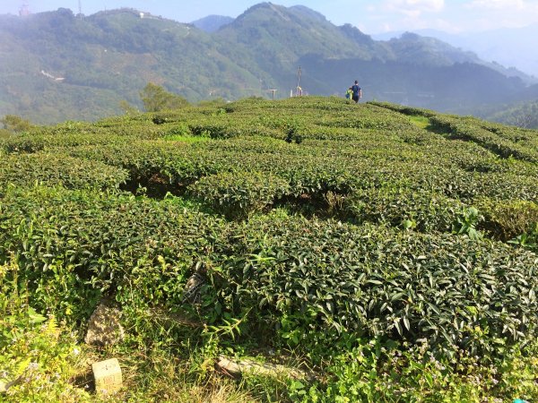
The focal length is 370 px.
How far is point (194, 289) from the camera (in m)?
4.191
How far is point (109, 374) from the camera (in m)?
3.477
